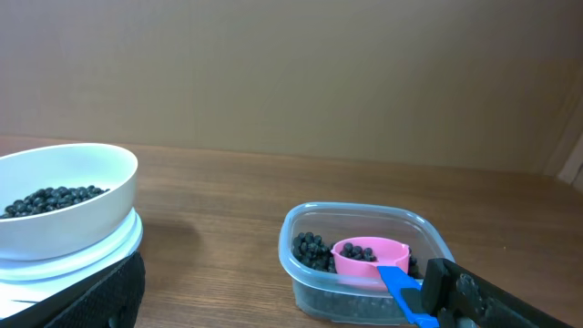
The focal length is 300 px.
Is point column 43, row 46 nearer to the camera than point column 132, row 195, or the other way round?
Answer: point column 132, row 195
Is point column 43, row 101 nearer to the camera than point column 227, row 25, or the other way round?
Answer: point column 227, row 25
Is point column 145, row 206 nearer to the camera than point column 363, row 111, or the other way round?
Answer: point column 145, row 206
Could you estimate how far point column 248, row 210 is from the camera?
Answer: about 44.8 centimeters
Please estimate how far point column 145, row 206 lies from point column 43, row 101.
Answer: about 40.3 centimeters
